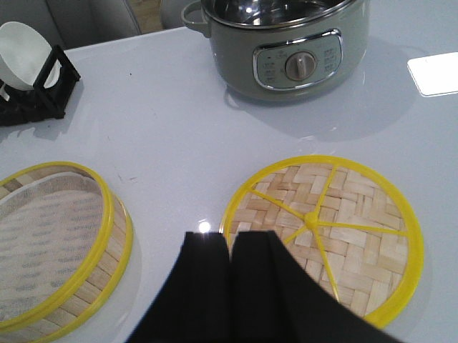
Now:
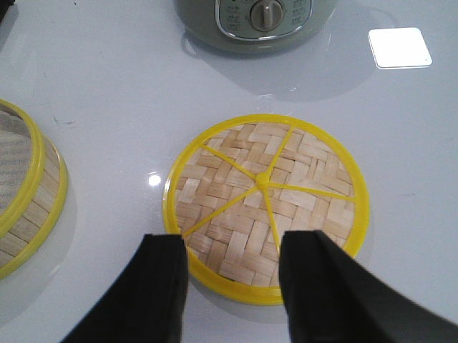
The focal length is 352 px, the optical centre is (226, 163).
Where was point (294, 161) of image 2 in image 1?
[341, 199]
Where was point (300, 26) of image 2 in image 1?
[333, 72]
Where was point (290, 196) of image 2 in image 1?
[341, 233]
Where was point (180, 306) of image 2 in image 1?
on the gripper
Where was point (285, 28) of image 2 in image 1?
[319, 76]
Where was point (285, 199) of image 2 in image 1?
[336, 237]
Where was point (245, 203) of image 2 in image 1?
[297, 242]
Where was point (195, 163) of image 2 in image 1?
[245, 207]
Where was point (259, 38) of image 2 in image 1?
[295, 87]
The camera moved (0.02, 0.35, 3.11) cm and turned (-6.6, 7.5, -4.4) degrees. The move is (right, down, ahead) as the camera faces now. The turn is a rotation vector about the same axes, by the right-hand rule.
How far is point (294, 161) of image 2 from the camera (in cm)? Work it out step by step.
In image 1: (341, 199)
Lens distortion: small
Without the rotation = (341, 199) rotated by (6.6, -7.5, 4.4) degrees = (290, 164)
Disparity in x = 290 - 294 = -4 px, too small to triangulate
Depth by eye ~ 38.4 cm
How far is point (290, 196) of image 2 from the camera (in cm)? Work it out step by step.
In image 1: (341, 233)
Lens distortion: small
Without the rotation = (341, 233) rotated by (6.6, -7.5, 4.4) degrees = (287, 196)
Disparity in x = 287 - 290 = -3 px, too small to triangulate
Depth by eye ~ 36.1 cm
